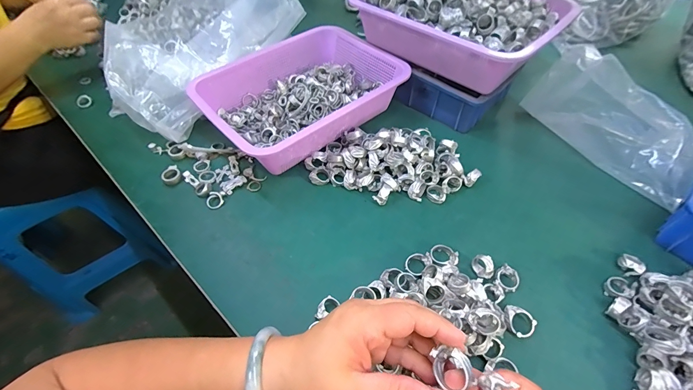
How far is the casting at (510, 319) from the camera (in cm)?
34.0
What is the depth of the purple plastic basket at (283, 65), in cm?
53.1
